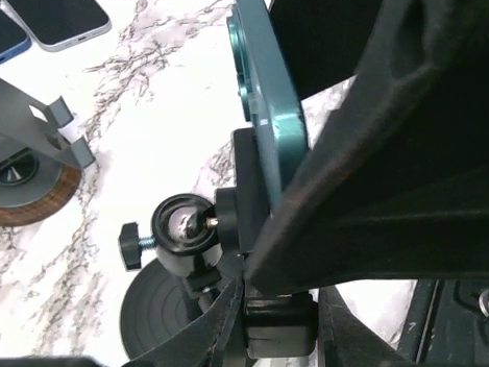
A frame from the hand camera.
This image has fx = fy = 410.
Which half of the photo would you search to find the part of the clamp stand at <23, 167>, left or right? Left.
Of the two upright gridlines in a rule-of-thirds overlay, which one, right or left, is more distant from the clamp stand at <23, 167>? Right.
